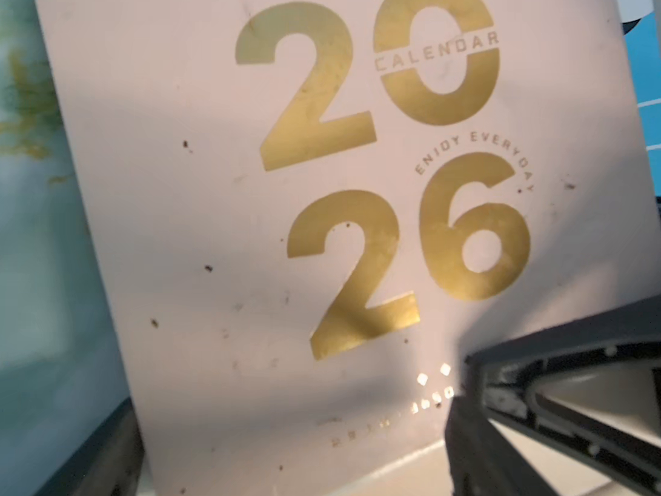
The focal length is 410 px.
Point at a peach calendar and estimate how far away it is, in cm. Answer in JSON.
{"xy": [254, 237], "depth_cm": 9.6}
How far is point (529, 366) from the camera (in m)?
0.10
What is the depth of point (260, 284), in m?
0.10
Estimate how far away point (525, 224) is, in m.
0.11
